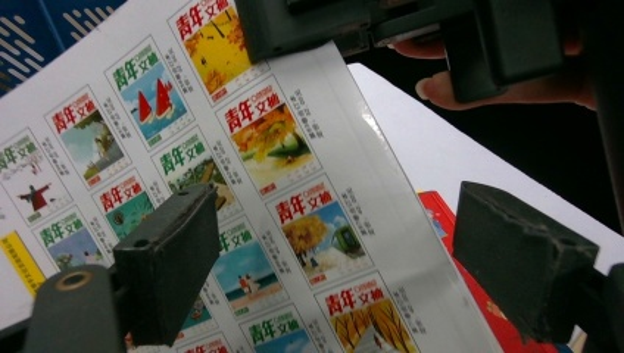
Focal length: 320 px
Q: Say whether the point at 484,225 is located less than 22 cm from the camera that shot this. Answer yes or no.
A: Yes.
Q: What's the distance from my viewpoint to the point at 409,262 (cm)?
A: 9.7 cm.
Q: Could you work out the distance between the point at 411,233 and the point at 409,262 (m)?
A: 0.009 m.
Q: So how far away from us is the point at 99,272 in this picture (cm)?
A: 6.9 cm.
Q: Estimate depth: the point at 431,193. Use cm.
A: 32.6 cm.
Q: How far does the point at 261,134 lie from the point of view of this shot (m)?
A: 0.097 m.
